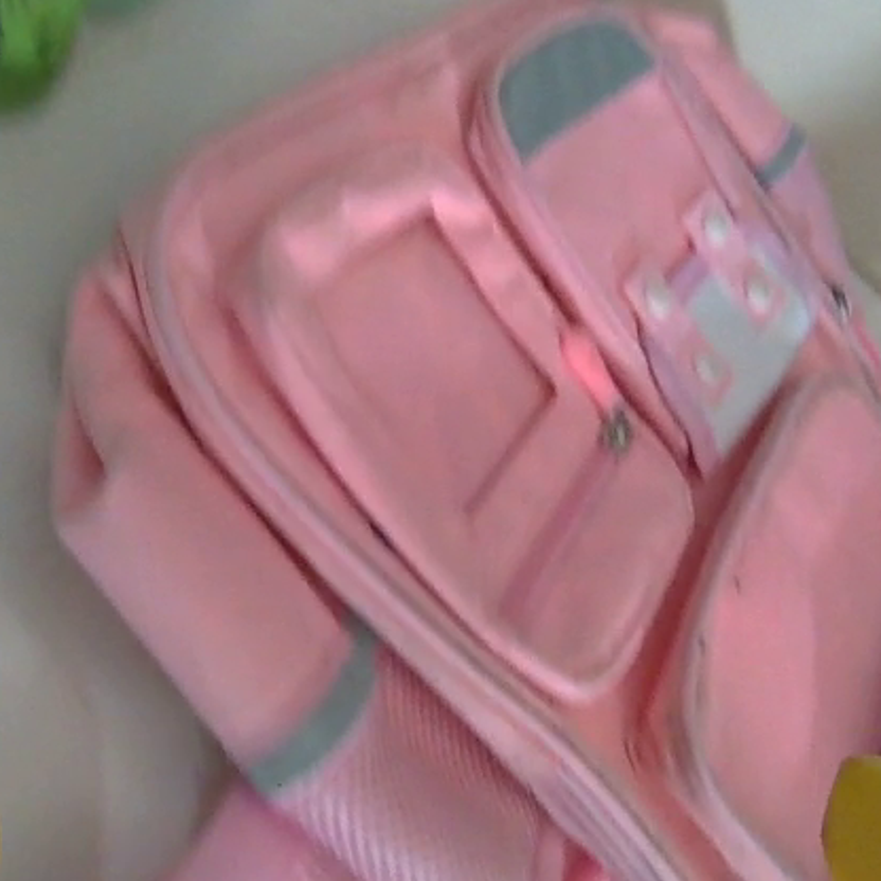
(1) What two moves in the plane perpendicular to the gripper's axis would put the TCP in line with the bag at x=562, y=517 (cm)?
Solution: right: 4.8, down: 4.1
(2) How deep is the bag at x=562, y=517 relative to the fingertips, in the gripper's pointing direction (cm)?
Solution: 15.1
